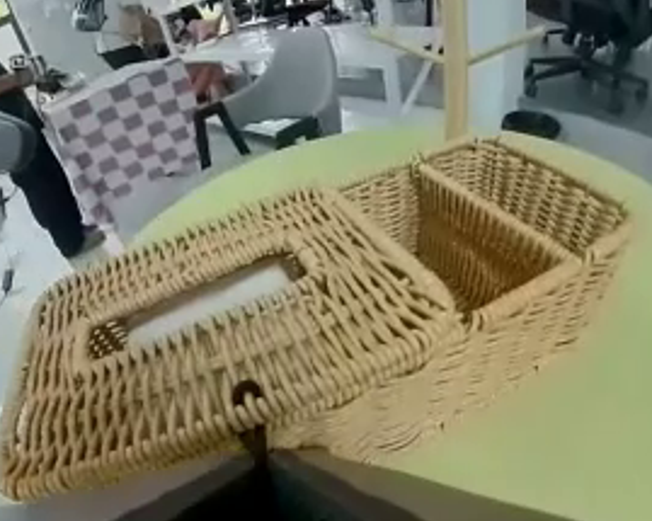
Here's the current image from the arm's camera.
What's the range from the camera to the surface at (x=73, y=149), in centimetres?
123.9 cm

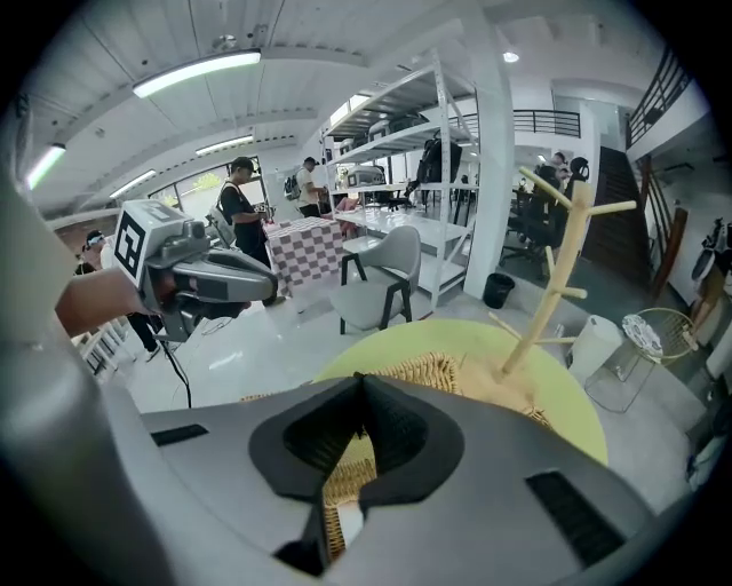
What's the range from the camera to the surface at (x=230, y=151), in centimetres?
334.1 cm

